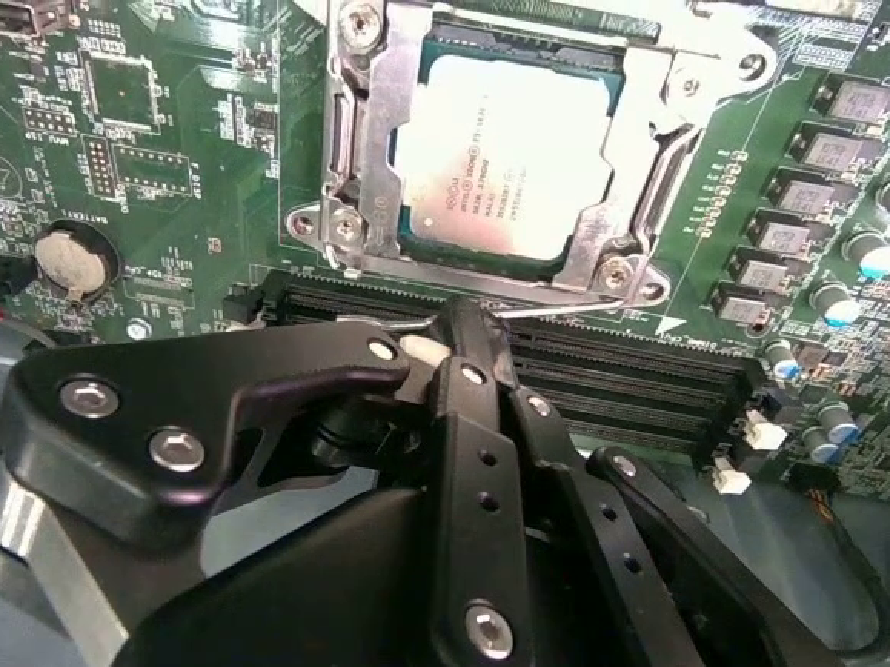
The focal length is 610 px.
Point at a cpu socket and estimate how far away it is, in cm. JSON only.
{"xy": [508, 157], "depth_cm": 13.9}
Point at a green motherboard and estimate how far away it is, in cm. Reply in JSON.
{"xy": [159, 123], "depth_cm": 15.2}
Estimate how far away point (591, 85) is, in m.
0.128
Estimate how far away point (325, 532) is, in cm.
7.4
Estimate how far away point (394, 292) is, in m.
0.175
